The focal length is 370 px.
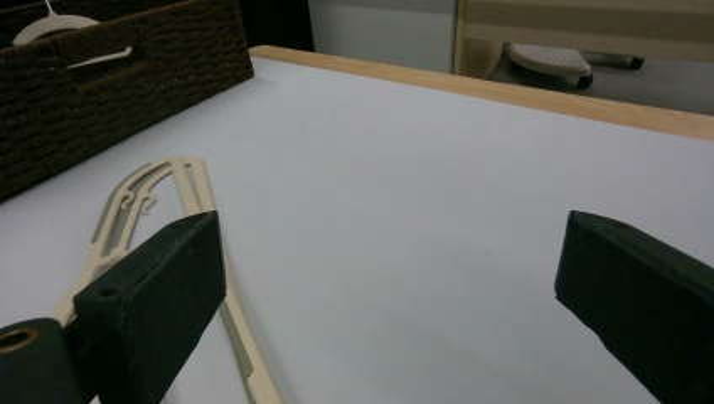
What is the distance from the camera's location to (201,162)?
383 mm

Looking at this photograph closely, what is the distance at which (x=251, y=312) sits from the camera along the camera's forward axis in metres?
0.240

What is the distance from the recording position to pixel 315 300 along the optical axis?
241mm

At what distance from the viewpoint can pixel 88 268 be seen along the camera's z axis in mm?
283

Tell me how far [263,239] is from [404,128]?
0.196 meters

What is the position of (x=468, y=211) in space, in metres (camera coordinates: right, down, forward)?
(0.089, 0.008, 0.289)

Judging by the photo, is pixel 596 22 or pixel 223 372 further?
pixel 596 22

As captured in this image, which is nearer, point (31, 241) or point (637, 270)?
point (637, 270)

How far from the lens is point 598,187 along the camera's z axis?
0.293m

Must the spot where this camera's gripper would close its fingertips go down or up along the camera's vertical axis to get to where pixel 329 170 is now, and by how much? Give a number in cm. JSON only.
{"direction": "up", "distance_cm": 3.6}

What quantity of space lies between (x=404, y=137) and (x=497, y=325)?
0.725ft

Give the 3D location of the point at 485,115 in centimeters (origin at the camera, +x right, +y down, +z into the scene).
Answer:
(14.1, -9.4, 39.8)

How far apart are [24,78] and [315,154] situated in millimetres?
282

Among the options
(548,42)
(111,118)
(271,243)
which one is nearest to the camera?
(271,243)

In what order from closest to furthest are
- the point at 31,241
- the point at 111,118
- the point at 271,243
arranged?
the point at 271,243
the point at 31,241
the point at 111,118

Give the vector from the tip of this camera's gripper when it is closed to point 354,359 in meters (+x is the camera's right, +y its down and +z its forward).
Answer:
(-0.010, 0.084, 0.096)

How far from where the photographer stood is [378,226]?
287 millimetres

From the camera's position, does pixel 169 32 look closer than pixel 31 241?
No

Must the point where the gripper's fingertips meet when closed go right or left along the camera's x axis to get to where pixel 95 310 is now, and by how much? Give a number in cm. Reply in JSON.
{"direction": "left", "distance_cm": 5.0}

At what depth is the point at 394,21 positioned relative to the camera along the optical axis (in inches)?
58.80

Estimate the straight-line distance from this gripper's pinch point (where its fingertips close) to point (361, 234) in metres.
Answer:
0.172

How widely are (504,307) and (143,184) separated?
344mm

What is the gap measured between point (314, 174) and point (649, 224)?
26.8 cm

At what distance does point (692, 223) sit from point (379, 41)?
150.8 cm

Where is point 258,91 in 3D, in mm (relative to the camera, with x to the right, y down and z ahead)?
(-136, -153, 508)

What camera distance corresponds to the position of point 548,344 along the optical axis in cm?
20.2

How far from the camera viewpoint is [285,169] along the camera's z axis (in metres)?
0.361
